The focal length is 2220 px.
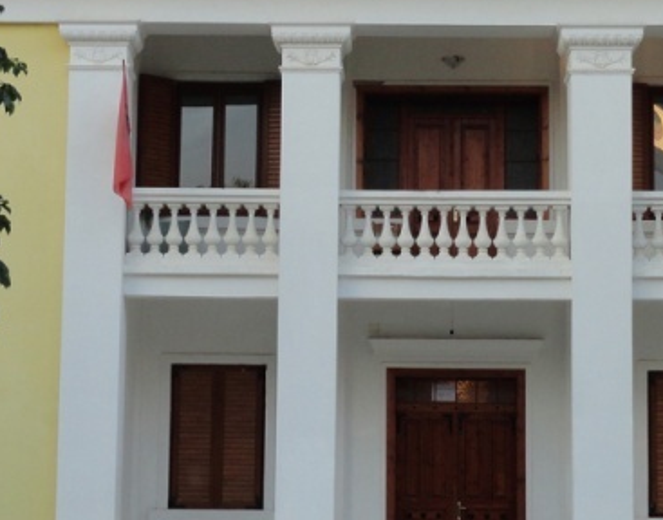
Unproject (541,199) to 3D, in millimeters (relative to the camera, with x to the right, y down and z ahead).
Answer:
(2335, -674, 24695)

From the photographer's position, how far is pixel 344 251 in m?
24.7

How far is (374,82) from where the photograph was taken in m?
26.7

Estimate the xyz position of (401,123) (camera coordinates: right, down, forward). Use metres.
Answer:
(0.86, -1.66, 26.90)

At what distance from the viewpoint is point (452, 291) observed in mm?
24561

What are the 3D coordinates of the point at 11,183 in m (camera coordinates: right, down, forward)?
(-3.55, -0.85, 24.66)

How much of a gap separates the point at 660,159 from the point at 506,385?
3285mm

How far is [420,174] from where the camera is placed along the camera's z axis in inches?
1051

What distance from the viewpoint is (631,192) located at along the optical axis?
24289mm

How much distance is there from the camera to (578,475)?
77.9 ft

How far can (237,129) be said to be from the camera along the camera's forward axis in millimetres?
26880

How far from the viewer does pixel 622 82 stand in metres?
24.5

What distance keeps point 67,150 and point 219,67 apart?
2761mm

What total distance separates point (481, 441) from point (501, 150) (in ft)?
11.5

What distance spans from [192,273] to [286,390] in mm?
1746

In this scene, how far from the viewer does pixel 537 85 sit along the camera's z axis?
26.6 metres

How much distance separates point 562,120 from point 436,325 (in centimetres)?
290

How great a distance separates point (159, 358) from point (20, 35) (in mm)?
4208
